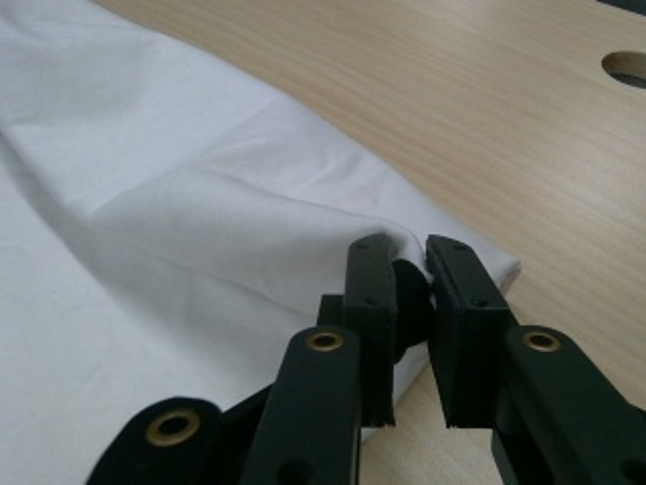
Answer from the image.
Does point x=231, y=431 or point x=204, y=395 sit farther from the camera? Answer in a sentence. Point x=204, y=395 lies farther out.
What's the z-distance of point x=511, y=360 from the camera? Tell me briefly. 2.6 inches.
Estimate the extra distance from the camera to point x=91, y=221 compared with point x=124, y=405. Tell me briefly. Around 1.1 inches deeper.
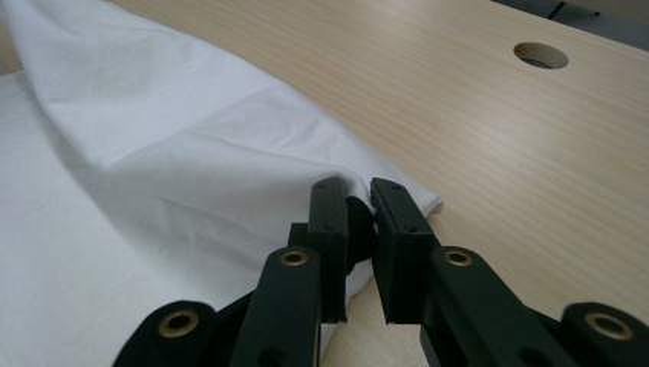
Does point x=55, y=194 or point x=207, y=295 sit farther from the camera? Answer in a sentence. Point x=55, y=194 lies farther out.
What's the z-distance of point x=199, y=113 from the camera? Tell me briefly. 7.4 inches.
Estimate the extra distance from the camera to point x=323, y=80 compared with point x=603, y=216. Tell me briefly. Around 3.4 inches deeper.
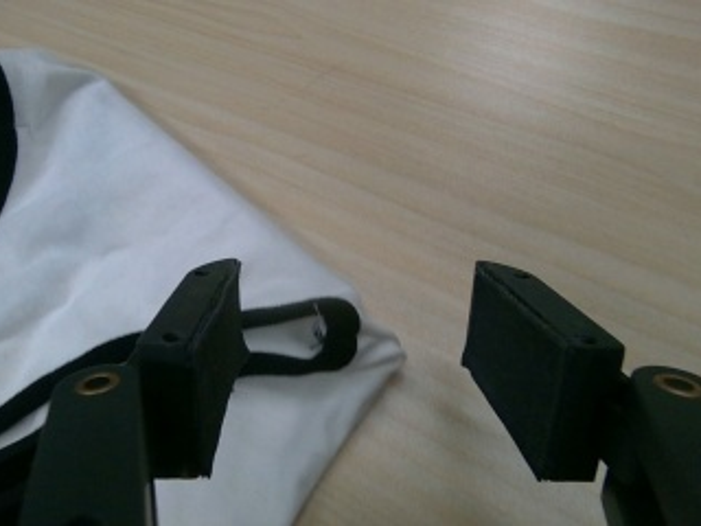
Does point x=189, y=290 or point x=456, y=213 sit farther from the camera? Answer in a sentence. Point x=456, y=213 lies farther out.
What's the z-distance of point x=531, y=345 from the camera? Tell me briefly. 3.2 inches.
